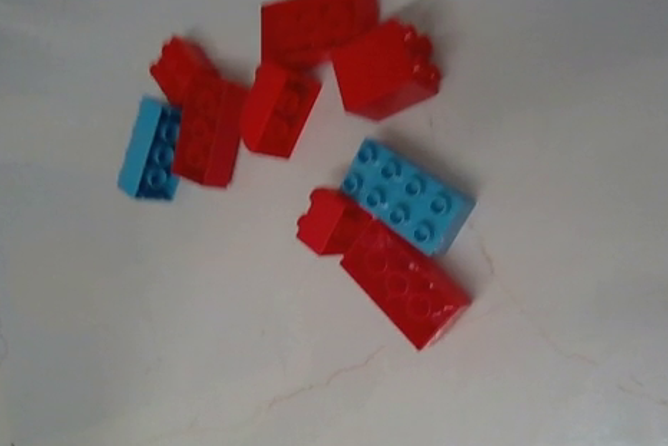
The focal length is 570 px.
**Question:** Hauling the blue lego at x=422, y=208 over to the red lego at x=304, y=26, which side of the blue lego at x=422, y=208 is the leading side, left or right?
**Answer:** Left

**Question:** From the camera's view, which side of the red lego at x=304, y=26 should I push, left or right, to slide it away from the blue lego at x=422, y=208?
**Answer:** Right

